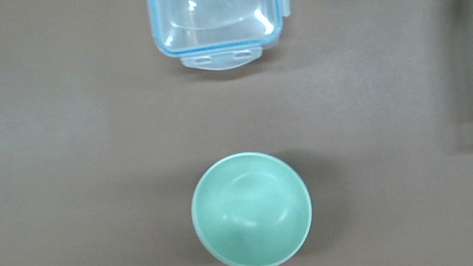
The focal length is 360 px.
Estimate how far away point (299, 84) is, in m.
0.42
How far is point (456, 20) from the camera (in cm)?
38.7
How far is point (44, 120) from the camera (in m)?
0.46
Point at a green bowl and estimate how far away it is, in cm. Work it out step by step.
Location: (252, 200)
Edge pixels: (192, 211), (311, 211)
Size in the image = 311 - 192 = 119 px
Actual size ≈ 13.4 cm
Distance from the camera = focal length · actual size / size in the image = 360 · 13.4 / 119 = 40.5 cm
